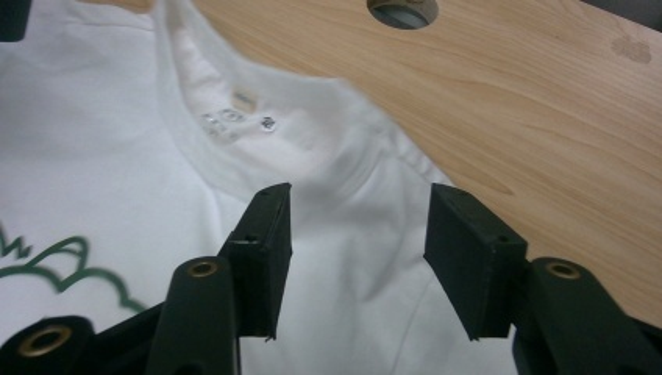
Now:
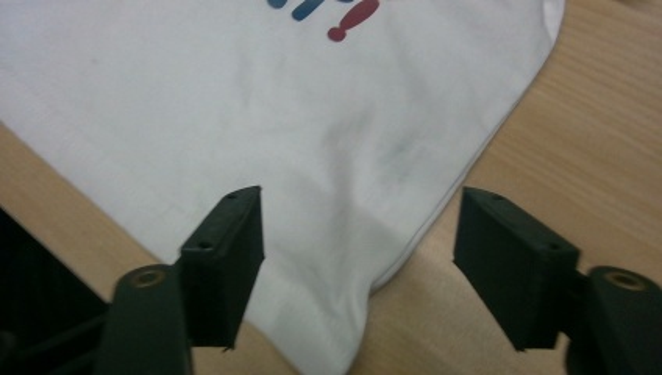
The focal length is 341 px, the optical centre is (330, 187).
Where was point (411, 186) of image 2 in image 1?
out of view
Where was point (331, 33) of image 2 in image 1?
out of view
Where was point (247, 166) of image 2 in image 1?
out of view
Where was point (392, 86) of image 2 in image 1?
out of view
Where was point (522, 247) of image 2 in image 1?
on the gripper
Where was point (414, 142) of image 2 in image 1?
out of view
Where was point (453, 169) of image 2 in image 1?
out of view
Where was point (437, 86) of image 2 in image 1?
out of view
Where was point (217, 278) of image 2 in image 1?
on the gripper
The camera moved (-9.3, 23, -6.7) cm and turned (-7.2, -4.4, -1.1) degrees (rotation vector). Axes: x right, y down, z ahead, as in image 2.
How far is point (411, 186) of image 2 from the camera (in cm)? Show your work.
Match in image 1: out of view, so can't triangulate
Depth ≈ 14.7 cm
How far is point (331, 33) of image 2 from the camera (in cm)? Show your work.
Match in image 1: out of view, so can't triangulate
Depth ≈ 17.2 cm
